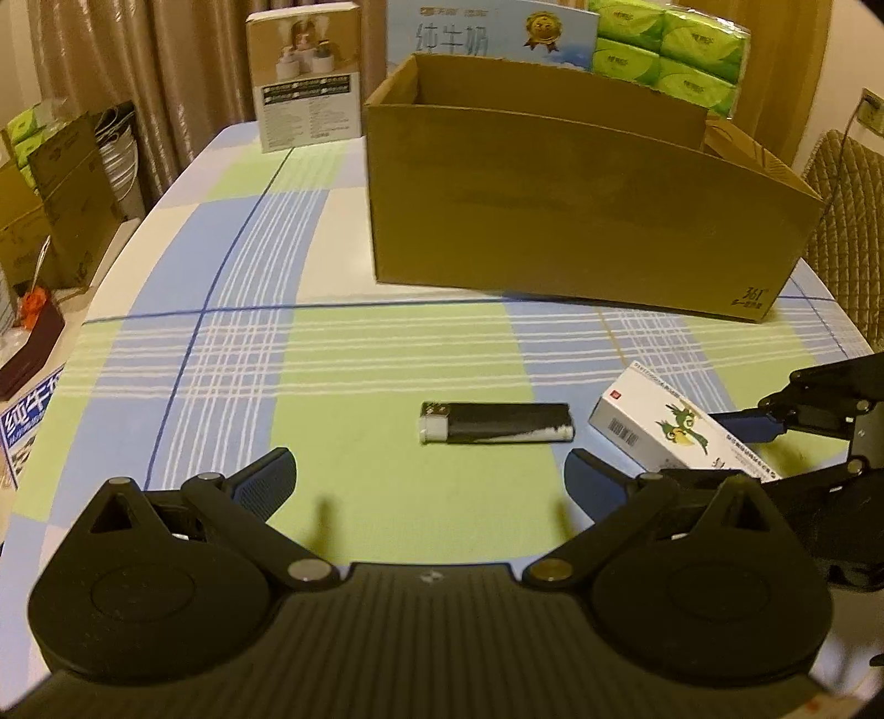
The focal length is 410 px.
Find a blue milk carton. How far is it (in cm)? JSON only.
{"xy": [487, 27], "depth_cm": 39.4}
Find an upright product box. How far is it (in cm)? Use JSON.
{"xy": [304, 77], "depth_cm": 39.2}
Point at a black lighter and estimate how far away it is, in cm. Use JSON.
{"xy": [497, 423], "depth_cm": 20.6}
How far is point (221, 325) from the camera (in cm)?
25.6
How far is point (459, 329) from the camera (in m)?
0.262
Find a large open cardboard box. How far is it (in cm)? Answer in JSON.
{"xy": [580, 220], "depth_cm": 23.2}
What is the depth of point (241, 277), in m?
0.289
